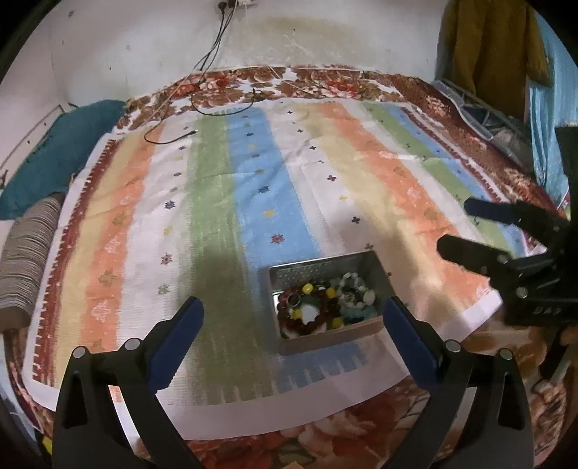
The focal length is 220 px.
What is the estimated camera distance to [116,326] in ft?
0.769

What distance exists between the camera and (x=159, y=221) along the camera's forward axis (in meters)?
0.356

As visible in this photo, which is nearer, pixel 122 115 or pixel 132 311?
pixel 132 311

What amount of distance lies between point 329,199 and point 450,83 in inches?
50.19

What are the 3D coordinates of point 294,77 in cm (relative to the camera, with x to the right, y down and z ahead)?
(0.6, -69.4, 77.9)

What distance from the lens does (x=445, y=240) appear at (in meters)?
0.126

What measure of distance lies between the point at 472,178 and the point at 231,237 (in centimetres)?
72.3

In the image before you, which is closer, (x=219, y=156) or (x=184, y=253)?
(x=184, y=253)

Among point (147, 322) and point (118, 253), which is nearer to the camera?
point (147, 322)

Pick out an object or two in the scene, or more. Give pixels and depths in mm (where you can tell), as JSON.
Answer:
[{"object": "brown garment", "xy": [495, 50]}, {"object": "striped bedspread", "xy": [253, 172], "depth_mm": 448}]

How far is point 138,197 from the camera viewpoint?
39.9 cm

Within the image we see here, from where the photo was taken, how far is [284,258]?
0.335m

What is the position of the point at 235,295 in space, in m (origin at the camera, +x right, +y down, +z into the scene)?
(-0.078, 0.079, 0.291)

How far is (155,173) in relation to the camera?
0.447m

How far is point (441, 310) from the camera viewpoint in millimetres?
270

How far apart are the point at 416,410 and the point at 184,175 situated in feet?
1.892

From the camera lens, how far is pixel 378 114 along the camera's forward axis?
695 millimetres

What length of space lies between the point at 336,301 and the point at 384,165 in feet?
1.221
